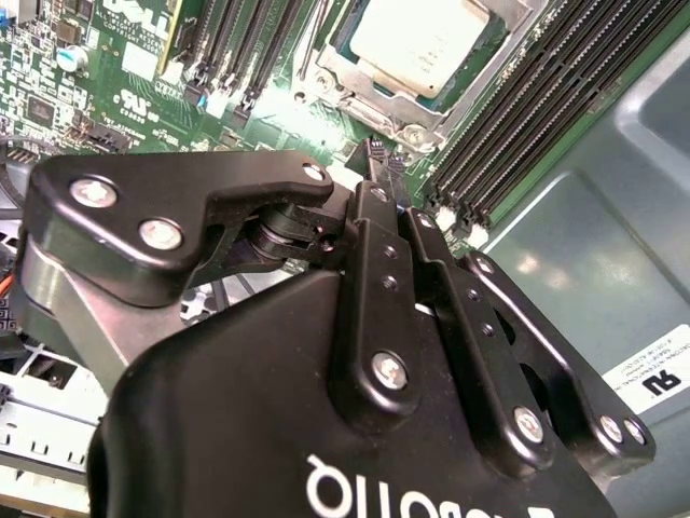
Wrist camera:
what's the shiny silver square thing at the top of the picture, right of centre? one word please cpu
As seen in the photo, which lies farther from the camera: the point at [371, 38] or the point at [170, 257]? The point at [371, 38].
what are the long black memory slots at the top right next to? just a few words the cpu socket
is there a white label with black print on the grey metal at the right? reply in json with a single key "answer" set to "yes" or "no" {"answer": "yes"}
